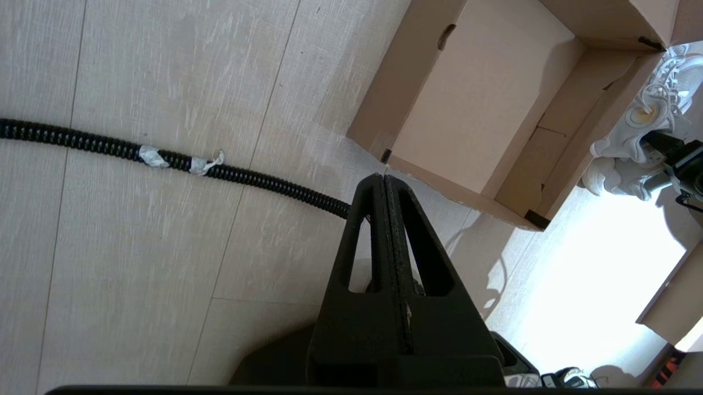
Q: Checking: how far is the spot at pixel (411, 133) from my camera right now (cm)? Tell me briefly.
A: Measured from the camera, the spot at pixel (411, 133) is 55.4 cm away.
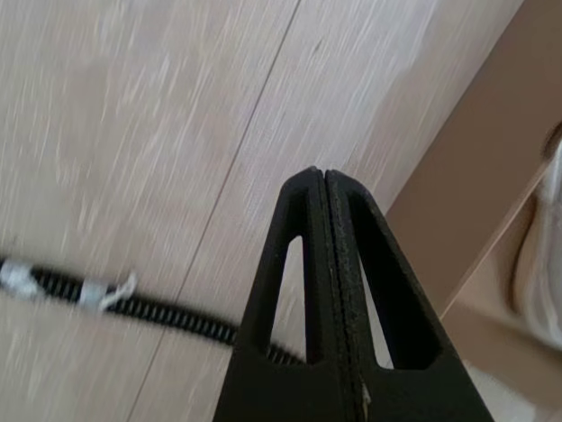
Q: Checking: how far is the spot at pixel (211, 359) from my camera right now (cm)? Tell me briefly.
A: Measured from the camera, the spot at pixel (211, 359) is 50.7 cm away.
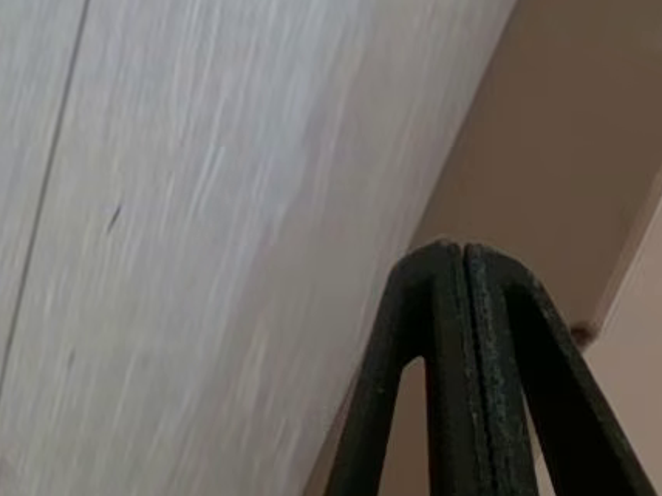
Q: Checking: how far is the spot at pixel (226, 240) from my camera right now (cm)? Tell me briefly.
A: Measured from the camera, the spot at pixel (226, 240) is 37.0 cm away.
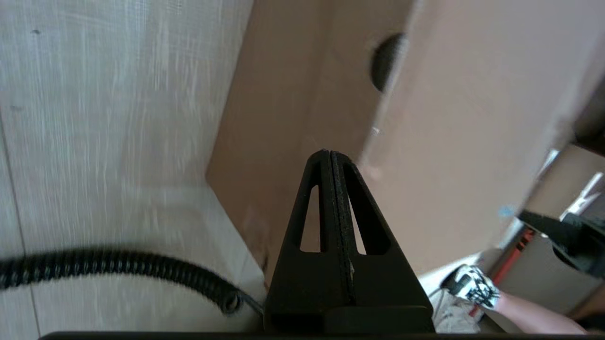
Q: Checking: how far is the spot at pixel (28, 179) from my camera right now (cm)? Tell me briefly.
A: Measured from the camera, the spot at pixel (28, 179) is 22.4 cm away.
